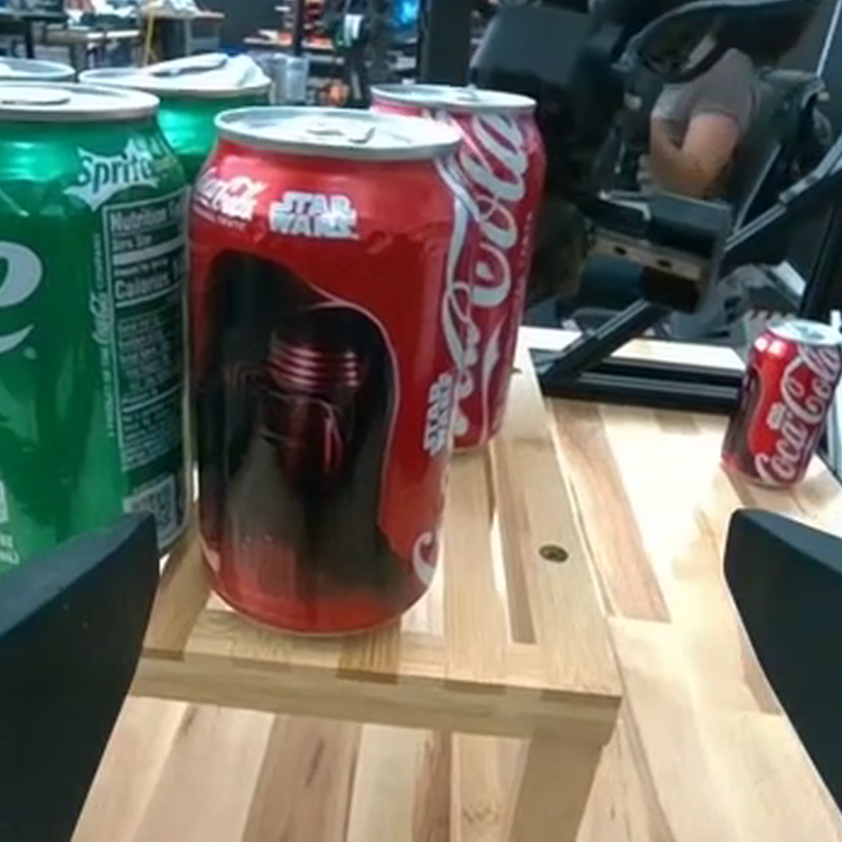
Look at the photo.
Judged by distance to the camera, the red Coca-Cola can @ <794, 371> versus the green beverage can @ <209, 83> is farther.
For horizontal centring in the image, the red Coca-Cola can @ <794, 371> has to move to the left.
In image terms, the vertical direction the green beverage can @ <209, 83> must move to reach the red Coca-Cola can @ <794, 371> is down.
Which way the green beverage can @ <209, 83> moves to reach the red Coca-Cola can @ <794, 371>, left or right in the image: right.
